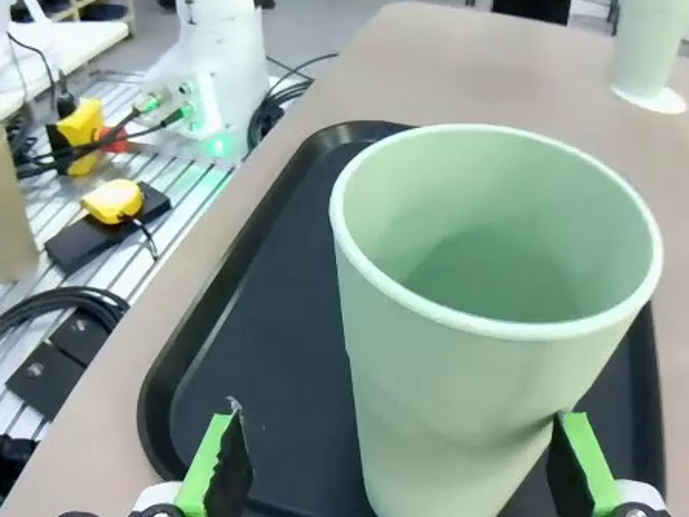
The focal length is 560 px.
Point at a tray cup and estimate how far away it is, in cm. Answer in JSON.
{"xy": [500, 258], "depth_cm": 19.5}
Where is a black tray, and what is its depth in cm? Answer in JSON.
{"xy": [261, 343], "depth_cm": 30.3}
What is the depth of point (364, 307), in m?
0.13
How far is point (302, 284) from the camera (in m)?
0.34
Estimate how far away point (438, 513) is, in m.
0.19
